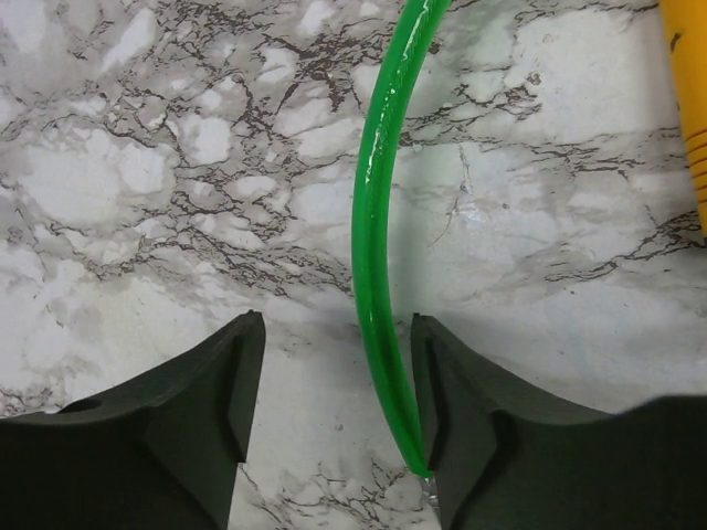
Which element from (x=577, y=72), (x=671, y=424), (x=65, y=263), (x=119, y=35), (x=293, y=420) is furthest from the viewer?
(x=65, y=263)

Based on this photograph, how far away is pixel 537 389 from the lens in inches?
3.34

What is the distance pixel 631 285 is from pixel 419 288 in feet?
0.22

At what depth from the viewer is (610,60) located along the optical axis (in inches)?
5.26

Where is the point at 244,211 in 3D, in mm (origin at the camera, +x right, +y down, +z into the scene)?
(-49, -26, 190)

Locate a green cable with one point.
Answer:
(376, 222)

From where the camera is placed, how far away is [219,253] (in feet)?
0.65

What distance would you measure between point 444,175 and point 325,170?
4.8cm

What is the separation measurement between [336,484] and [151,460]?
0.13 meters

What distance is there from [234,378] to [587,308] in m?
0.11

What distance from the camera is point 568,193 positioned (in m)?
0.14

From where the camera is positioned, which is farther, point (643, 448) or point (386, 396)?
point (386, 396)

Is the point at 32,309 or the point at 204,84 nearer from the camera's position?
the point at 204,84

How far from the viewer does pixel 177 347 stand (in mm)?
210

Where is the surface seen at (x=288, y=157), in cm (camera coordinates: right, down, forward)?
(-2.8, -4.7, 18.0)

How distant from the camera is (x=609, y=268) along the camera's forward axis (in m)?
0.14

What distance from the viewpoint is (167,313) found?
0.692ft

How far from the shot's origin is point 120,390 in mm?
83
